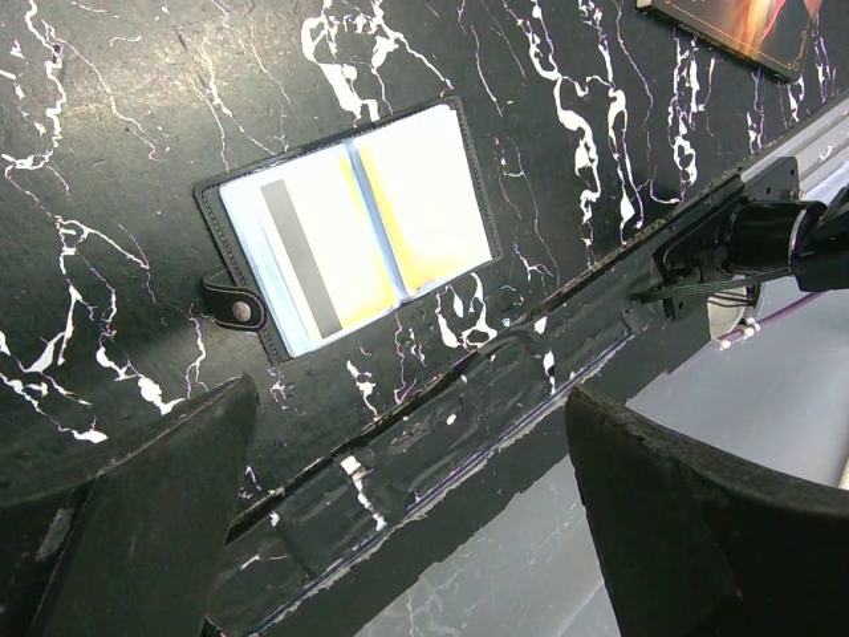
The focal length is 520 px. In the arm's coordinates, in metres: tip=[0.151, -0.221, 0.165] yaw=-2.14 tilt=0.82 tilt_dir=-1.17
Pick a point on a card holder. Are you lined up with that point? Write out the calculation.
Card holder: pixel (340, 228)
Spot straight below the gripper: (271, 305)
Offset right in the image ≈ 0.038 m
Offset up in the image ≈ 0.039 m
Image right, in the arm's axes = (cos(yaw), sin(yaw)) = (cos(-2.14), sin(-2.14)) = (-0.539, -0.842)
Image up, in the arm's axes = (-sin(yaw), cos(yaw)) = (0.842, -0.539)
Move = offset right * image right + offset up * image up = 0.038 * (-0.539, -0.842) + 0.039 * (0.842, -0.539) = (0.012, -0.053) m
New position = tip + move = (0.151, -0.221) + (0.012, -0.053) = (0.163, -0.274) m
Distance to move = sqrt(0.012^2 + (-0.053)^2) = 0.054 m
Lined up (within 0.02 m)? 0.054 >= 0.02, so no
